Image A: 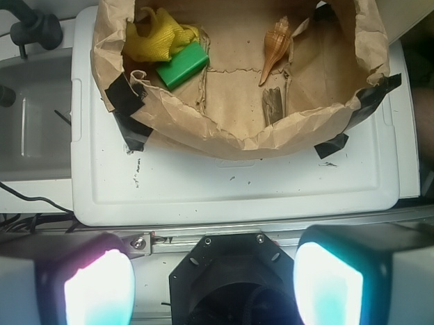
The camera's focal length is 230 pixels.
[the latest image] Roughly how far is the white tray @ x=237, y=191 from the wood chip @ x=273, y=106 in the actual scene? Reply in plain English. Straight line: 11.1 centimeters.
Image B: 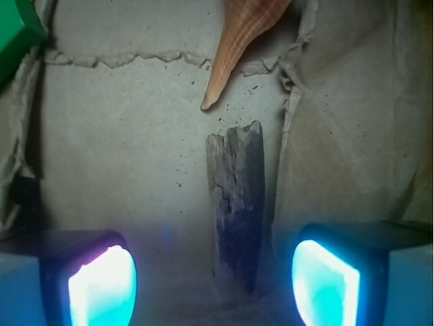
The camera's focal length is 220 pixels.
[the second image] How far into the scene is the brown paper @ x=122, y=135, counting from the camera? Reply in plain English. Estimated at 9.5 centimeters.
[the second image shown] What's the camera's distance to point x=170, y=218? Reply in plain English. Approximately 9.8 centimeters.
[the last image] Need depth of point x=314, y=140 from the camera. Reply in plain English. Approximately 9.3 centimeters.
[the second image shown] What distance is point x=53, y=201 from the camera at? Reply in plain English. I'd estimate 9.5 centimeters.
